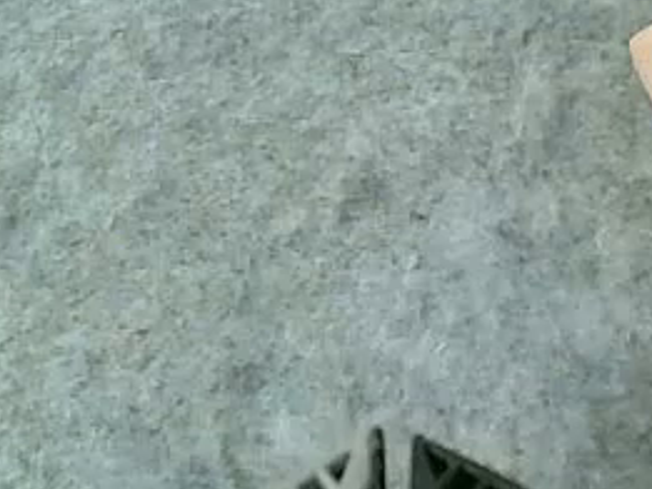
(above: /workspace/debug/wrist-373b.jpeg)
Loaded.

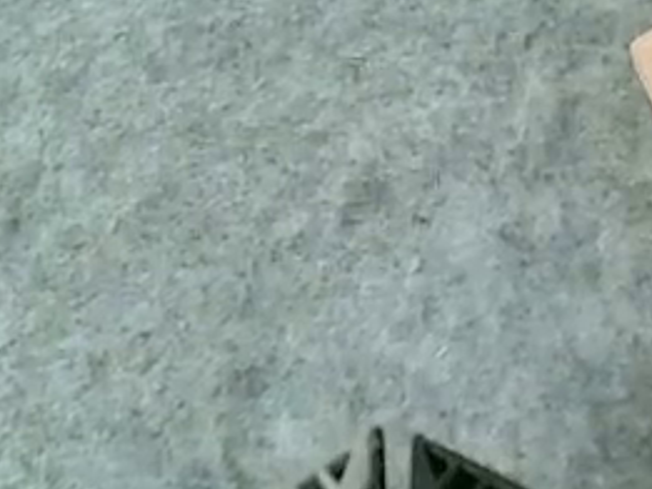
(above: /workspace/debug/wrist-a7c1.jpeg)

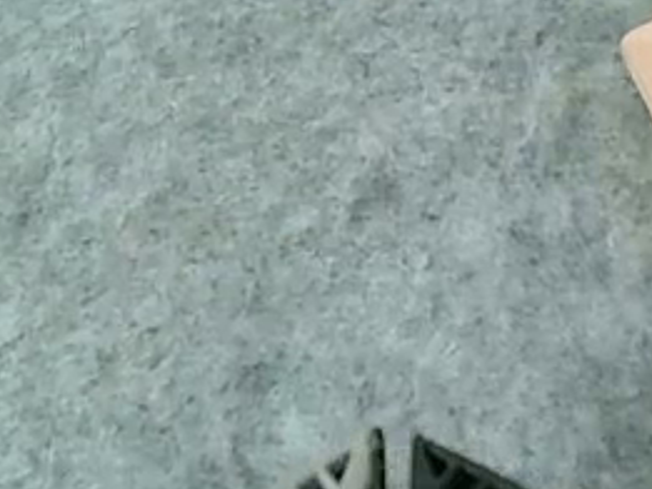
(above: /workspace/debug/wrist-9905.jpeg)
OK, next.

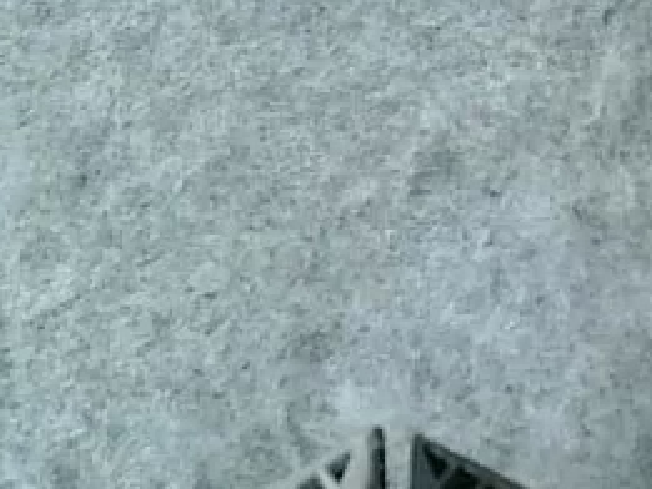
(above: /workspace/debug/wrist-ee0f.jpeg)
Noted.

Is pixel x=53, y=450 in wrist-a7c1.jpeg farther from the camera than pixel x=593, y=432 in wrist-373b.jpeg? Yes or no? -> yes
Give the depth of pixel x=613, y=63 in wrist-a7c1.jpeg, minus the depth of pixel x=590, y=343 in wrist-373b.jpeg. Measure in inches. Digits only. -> 1.2
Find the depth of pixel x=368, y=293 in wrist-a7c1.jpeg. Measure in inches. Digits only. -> 8.6
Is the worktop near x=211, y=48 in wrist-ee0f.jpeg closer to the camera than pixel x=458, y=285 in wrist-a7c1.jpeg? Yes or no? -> no
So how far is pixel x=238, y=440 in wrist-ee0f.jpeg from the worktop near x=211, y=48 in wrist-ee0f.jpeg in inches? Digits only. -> 4.0
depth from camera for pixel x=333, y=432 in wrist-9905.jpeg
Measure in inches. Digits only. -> 8.2
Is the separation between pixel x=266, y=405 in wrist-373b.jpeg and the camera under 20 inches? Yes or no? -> yes
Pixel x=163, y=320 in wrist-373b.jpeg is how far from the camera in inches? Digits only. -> 9.3
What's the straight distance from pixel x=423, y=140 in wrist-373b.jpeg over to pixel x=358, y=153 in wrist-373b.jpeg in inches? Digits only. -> 0.6
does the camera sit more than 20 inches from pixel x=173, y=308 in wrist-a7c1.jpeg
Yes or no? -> no
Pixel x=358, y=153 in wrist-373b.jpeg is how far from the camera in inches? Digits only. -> 9.3
